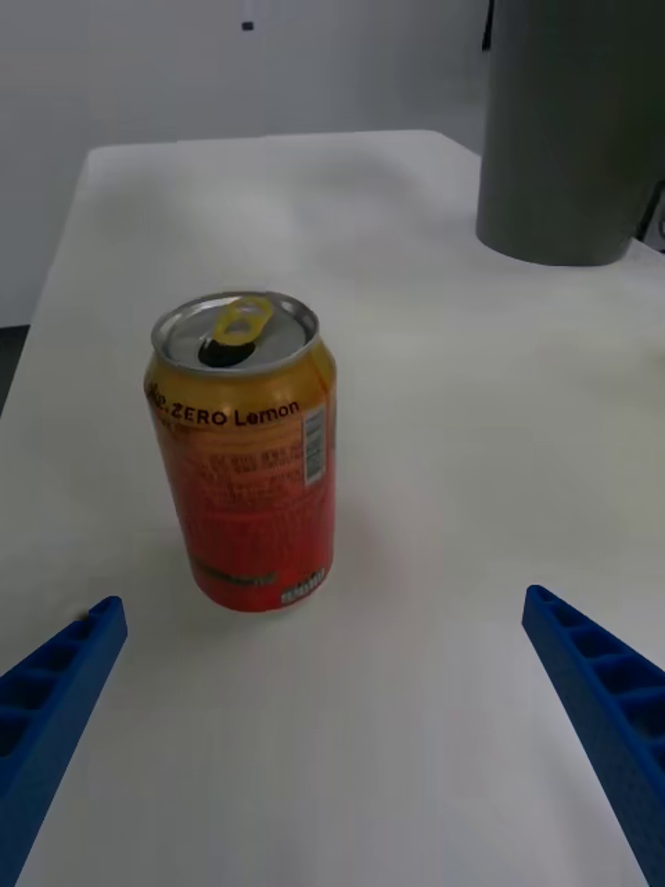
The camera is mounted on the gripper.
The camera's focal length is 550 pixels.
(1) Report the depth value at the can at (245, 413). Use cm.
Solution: Looking through the camera, the can at (245, 413) is about 16.3 cm away.
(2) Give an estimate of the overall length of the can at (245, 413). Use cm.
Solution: The overall length of the can at (245, 413) works out to 12.7 cm.
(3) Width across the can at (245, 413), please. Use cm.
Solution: To fit around the can at (245, 413), the fingers should spread 6.0 cm.
